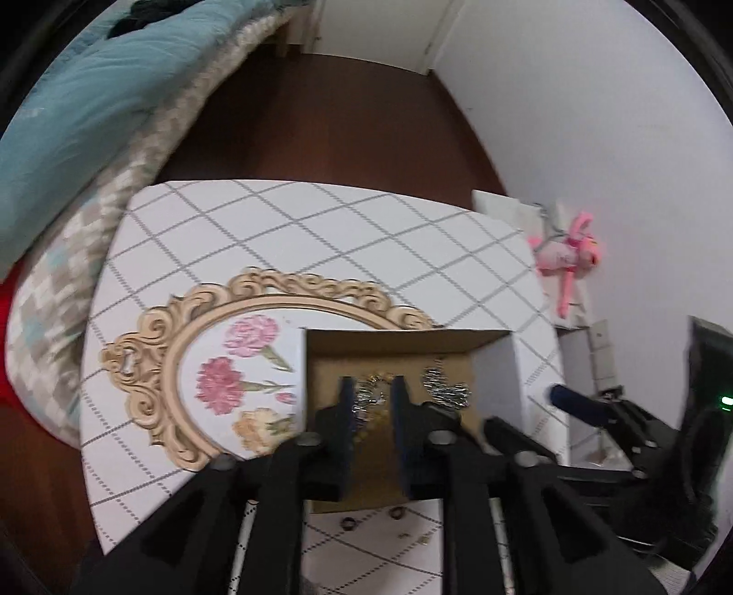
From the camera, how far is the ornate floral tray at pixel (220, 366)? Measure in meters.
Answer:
0.213 m
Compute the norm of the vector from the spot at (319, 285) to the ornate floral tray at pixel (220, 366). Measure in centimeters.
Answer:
11.8 cm
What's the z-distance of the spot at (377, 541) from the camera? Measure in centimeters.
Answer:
19.1 cm
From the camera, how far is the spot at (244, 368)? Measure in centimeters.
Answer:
21.9 cm
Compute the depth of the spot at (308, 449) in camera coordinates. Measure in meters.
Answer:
0.074 m
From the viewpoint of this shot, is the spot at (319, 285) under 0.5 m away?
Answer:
Yes
